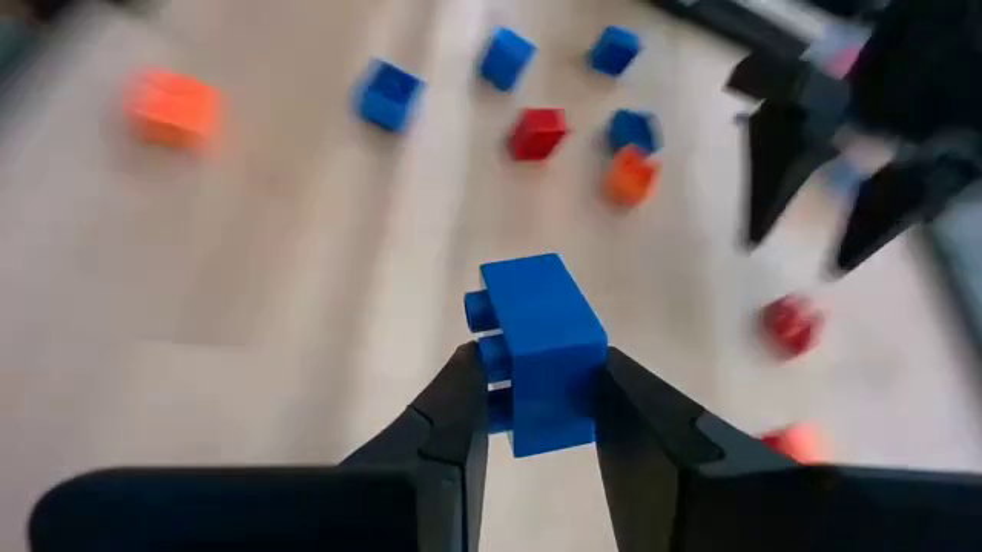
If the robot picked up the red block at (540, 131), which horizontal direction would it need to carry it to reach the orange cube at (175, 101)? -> left
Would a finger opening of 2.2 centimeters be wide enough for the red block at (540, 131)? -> no
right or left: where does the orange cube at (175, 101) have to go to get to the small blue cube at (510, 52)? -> right
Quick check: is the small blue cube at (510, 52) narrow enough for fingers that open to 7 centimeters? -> yes
